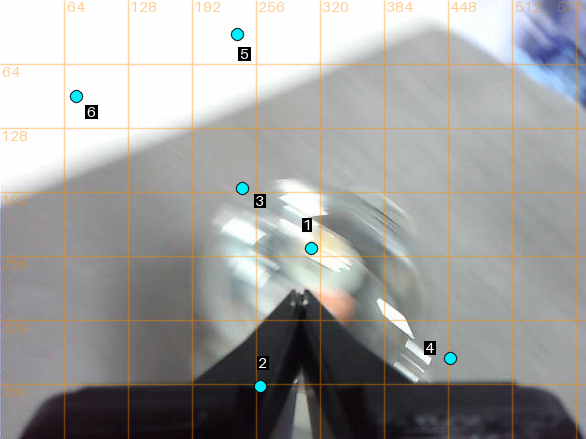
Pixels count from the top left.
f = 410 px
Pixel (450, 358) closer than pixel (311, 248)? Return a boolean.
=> False
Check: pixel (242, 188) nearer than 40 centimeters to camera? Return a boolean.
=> False
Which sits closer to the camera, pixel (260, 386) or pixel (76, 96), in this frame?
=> Pixel (260, 386).
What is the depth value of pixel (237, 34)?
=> 78.3 centimeters.
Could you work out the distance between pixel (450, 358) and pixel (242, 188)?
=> 40.2 centimeters.
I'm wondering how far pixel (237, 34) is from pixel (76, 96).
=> 30.7 centimeters.
